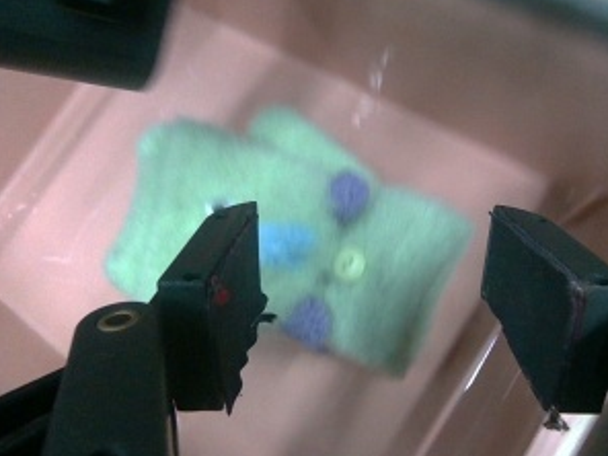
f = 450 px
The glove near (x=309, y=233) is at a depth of 5.7 in.
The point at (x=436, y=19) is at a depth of 5.1 in.
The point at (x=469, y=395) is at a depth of 6.2 in.
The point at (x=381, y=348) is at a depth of 5.6 in.
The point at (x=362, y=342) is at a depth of 5.6 in.
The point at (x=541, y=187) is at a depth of 6.7 in.
